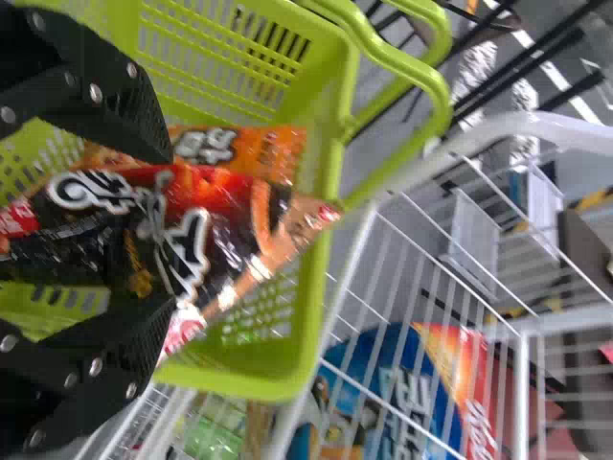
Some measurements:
The camera sees the spot at x=363, y=208 at a depth of 38.7 cm.
The distance from the spot at x=421, y=335 to the spot at x=478, y=425 is 9.8 cm.
The additional distance from the camera to the spot at x=432, y=352, beyond the spot at x=151, y=127, is 24.8 cm.
